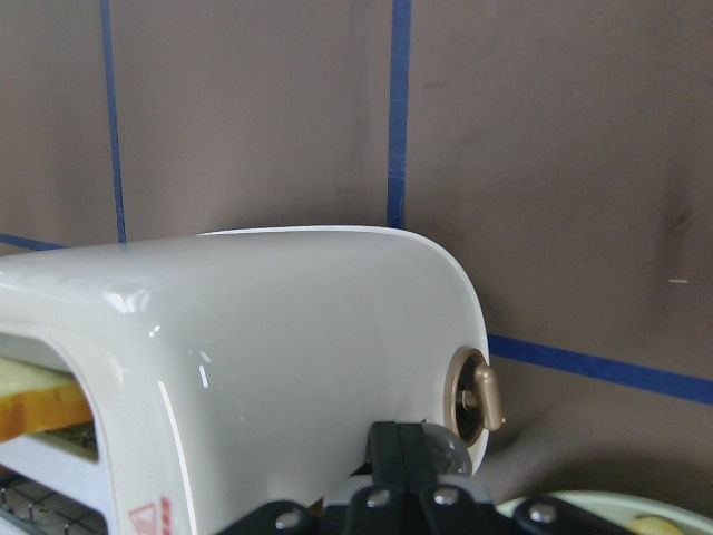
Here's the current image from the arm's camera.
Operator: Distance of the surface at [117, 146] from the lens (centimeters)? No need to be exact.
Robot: 39 centimeters
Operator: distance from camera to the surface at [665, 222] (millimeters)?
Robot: 198 millimeters
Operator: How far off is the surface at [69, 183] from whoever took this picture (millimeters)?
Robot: 431 millimeters
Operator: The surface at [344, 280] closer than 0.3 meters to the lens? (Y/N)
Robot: Y
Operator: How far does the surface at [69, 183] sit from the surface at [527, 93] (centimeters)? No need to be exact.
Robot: 38 centimeters
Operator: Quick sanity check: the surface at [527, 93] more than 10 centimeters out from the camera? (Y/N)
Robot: Y
